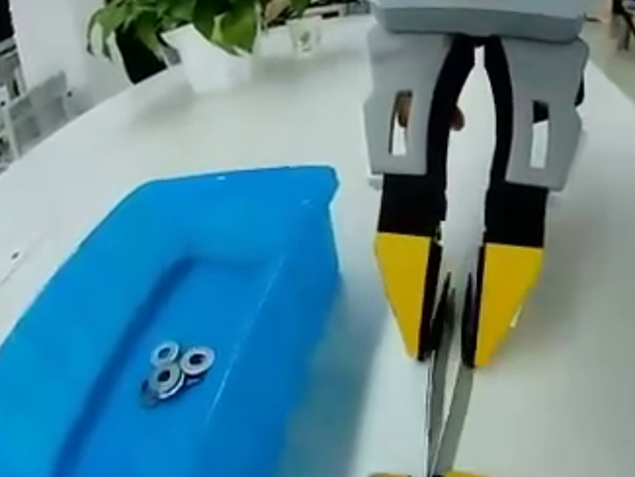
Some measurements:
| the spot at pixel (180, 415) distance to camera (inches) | 6 |
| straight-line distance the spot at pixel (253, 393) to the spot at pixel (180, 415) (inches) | 2 |
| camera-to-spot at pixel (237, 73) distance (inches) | 25 |
